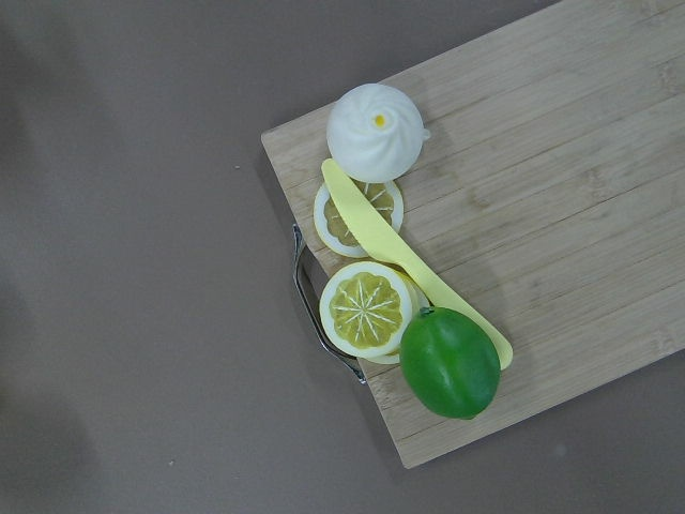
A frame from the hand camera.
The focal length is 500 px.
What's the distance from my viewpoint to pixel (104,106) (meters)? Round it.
0.34 m
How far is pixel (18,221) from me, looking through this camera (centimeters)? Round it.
35 cm
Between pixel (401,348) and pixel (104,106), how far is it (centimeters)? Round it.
26 cm
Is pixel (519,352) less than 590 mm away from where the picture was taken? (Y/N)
Y
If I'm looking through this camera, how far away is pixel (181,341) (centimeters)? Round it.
34 cm
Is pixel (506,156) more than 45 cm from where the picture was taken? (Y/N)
N
